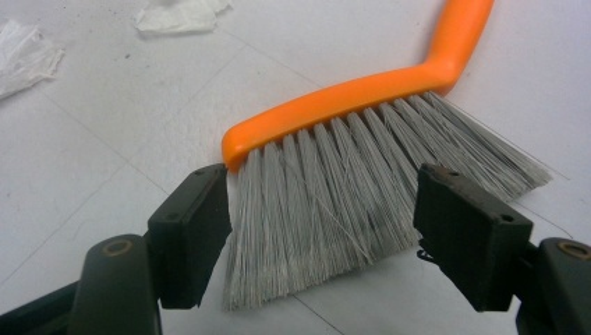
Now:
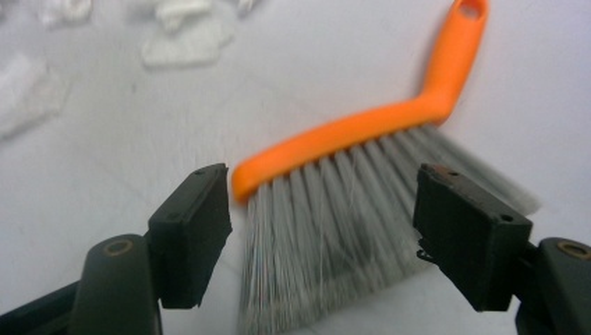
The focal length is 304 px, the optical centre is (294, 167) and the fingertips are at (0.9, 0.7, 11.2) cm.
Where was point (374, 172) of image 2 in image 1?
[372, 139]
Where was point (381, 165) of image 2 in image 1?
[379, 132]
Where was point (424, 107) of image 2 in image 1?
[429, 74]
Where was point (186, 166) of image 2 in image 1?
[177, 135]
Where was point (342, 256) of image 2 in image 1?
[335, 222]
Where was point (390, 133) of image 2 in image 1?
[391, 100]
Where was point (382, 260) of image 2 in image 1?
[379, 228]
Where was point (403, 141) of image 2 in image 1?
[404, 109]
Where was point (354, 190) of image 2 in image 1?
[350, 157]
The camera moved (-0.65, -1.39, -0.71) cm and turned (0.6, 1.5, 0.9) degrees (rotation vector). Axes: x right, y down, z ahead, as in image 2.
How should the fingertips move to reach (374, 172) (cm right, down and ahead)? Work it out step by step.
Match in image 1: (372, 139)
Lens distortion: small
Without the rotation = (372, 139) rotated by (-0.6, -1.5, -0.9) degrees = (363, 141)
Parallax in y = 141 - 172 = -31 px
Pixels from centre = 141 - 167 = -26 px
Depth = (focal length * move down - pixels from centre * move ahead) / parallax = (304 * (-1.39) - (-26) * (-0.71)) / (-31) = (-422.56 - 18.46) / (-31) = -441.02 / (-31) = 14.2 cm
Right of the camera = (x - centre x) * depth / focal length = (374 - 294) * 14.2 / 304 = 3.7 cm
Down from the camera = (y - centre y) * depth / focal length = (172 - 167) * 14.2 / 304 = 0.2 cm
From the fingertips = (right, down, depth) - fingertips = (3.7, 0.2, 14.2) - (0.9, 0.7, 11.2) = (2.8, -0.5, 3.0) cm
If I closed now, would that point be between the fingertips? no
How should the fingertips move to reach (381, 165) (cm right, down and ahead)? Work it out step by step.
Match in image 1: (379, 132)
Lens distortion: small
Without the rotation = (379, 132) rotated by (-0.6, -1.5, -0.9) degrees = (370, 134)
Parallax in y = 134 - 165 = -31 px
Pixels from centre = 134 - 167 = -33 px
Depth = (focal length * move down - pixels from centre * move ahead) / parallax = (304 * (-1.39) - (-33) * (-0.71)) / (-31) = (-422.56 - 23.43) / (-31) = -445.99 / (-31) = 14.4 cm
Right of the camera = (x - centre x) * depth / focal length = (381 - 294) * 14.4 / 304 = 4.1 cm
Down from the camera = (y - centre y) * depth / focal length = (165 - 167) * 14.4 / 304 = -0.1 cm
From the fingertips = (right, down, depth) - fingertips = (4.1, -0.1, 14.4) - (0.9, 0.7, 11.2) = (3.2, -0.8, 3.2) cm
If I closed now, would that point be between the fingertips? no
